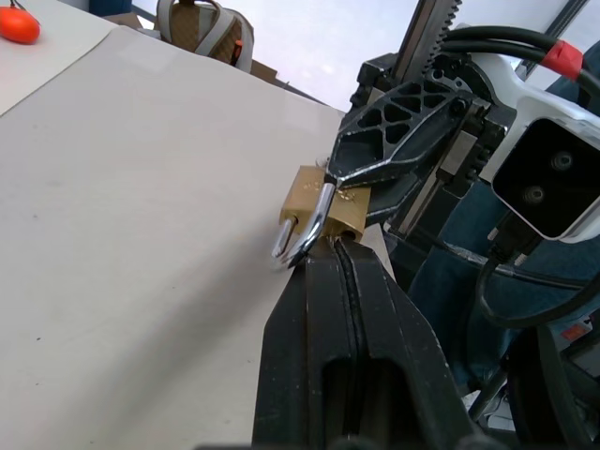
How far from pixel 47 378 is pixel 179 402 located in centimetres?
6.9

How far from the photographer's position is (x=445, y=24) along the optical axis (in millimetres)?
136

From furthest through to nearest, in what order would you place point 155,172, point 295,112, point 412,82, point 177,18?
point 177,18, point 295,112, point 155,172, point 412,82

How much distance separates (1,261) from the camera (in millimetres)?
229

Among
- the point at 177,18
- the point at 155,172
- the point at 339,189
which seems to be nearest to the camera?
the point at 339,189

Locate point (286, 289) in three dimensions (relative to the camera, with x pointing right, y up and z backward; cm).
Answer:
(-0.3, -1.3, -7.5)

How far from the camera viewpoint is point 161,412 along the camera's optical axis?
0.655 ft

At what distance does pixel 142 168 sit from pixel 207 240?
4.11 inches

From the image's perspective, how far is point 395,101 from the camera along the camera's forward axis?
129 mm

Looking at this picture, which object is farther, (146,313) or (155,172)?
(155,172)

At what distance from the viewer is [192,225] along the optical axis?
314 millimetres

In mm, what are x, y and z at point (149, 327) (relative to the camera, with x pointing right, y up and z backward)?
(-95, -64, -233)

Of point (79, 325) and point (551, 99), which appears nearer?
point (551, 99)

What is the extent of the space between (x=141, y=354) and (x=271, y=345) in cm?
18.8

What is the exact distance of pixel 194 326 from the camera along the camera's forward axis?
0.245 meters

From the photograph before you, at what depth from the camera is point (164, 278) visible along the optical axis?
26.4 cm

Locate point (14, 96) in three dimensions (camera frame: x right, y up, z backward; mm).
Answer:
(-274, 126, -350)

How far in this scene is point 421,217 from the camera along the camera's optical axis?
184 millimetres

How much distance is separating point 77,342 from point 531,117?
10.19 inches

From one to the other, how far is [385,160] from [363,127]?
0.056 ft

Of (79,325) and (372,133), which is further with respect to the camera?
(79,325)

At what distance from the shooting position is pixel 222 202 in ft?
1.150
